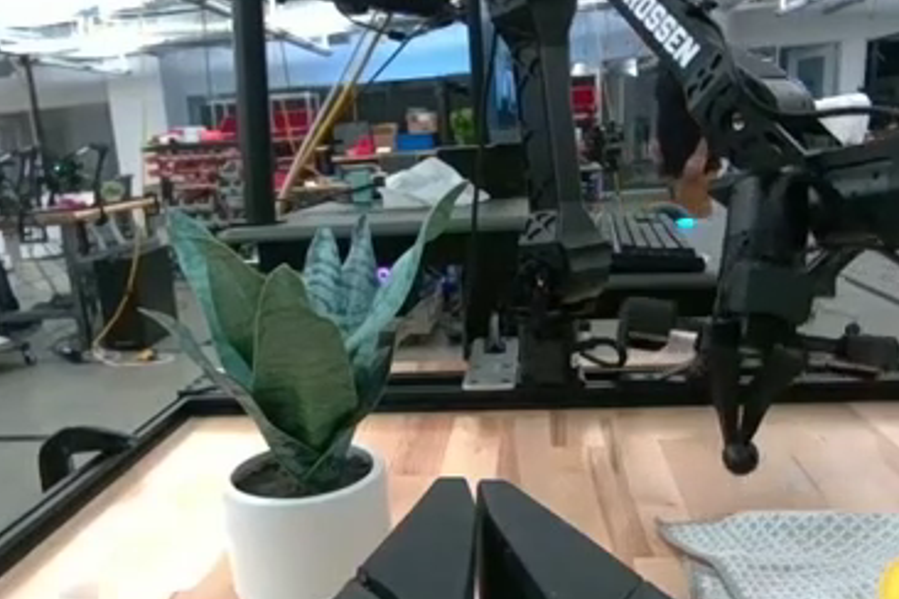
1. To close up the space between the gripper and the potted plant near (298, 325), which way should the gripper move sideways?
left
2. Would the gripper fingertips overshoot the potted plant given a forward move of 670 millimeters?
yes
